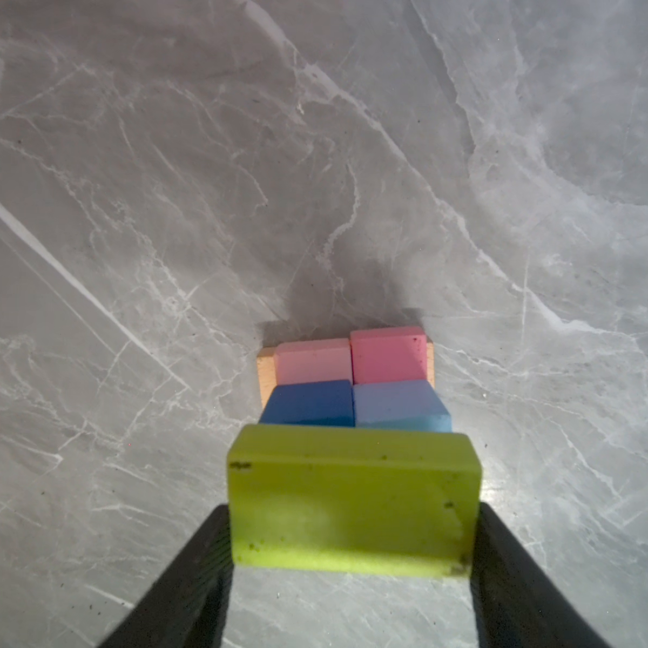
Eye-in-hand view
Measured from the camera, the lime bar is 8.7 cm away.
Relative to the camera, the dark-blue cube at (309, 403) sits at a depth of 12.3 cm.
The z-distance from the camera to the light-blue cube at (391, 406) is 11.9 cm.
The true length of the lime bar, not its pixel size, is 6.0 cm.
